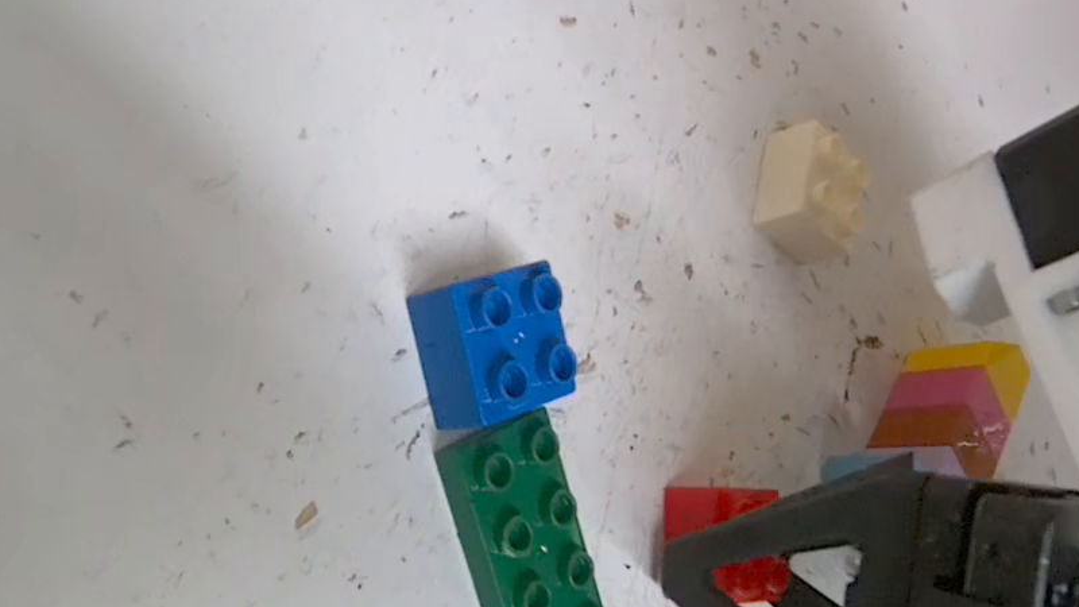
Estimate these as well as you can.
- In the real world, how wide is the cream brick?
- 4.1 centimetres wide.
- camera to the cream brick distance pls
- 29.2 centimetres, roughly.
